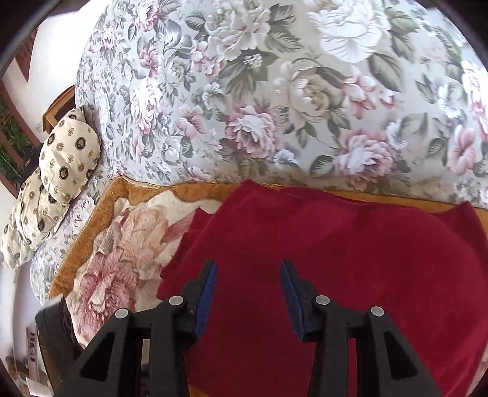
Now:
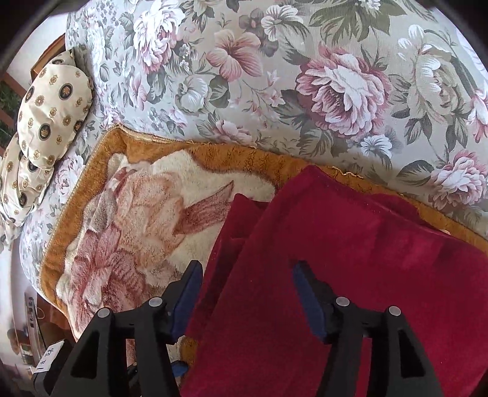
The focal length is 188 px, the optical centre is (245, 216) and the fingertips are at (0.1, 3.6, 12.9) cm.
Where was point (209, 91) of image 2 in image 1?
[181, 147]
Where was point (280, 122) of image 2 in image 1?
[223, 160]
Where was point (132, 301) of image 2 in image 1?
[128, 295]
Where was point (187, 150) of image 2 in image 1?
[171, 189]
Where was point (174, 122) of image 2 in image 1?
[162, 171]
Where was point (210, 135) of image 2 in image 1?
[187, 178]
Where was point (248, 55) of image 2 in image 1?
[198, 120]
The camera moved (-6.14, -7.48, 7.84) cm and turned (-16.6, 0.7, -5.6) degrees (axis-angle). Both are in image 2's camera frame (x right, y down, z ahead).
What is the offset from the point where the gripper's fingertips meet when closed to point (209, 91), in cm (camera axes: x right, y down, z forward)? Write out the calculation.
Match in image 1: (181, 147)
Lens distortion: too large to triangulate
Depth by eye ≈ 18.1 cm
Right of the camera ≈ -4.2 cm
Down from the camera ≈ -14.5 cm
From the fingertips = (right, down, depth) - fingertips = (-4.2, -14.5, 18.1) - (0.1, 3.6, 12.9) = (-4.3, -18.1, 5.2) cm
Between the fingers? no
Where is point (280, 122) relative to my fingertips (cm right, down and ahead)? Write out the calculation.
Match in image 1: (223, 160)
Lens distortion: too large to triangulate
Depth by eye ≈ 17.5 cm
Right of the camera ≈ 3.6 cm
Down from the camera ≈ -9.8 cm
From the fingertips = (right, down, depth) - fingertips = (3.6, -9.8, 17.5) - (0.1, 3.6, 12.9) = (3.5, -13.4, 4.6) cm
Between the fingers? no
